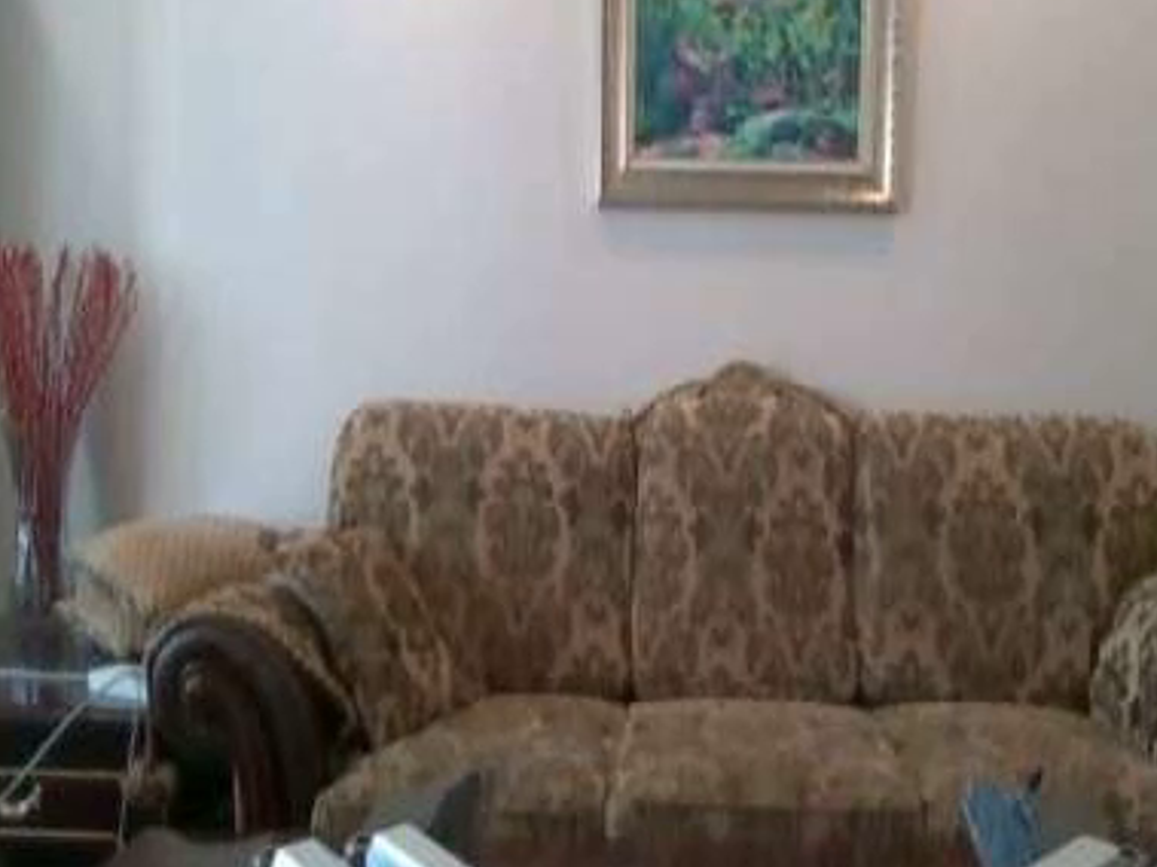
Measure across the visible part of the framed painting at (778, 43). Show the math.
True size: about 78.7 cm
Edge pixels: (606, 41), (899, 45)
Size in the image = sqrt((899 - 606)^2 + (45 - 41)^2) = 293 px
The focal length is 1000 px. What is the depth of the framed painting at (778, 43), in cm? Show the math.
Distance = focal length * true size / size in the image = 1000 * 78.7 / 293 = 268.6 cm
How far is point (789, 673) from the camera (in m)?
2.35
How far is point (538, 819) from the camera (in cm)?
176.5
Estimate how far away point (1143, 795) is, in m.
1.78
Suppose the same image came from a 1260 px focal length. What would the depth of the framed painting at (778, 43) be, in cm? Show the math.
Distance = focal length * true size / size in the image = 1260 * 78.7 / 293 = 338.4 cm
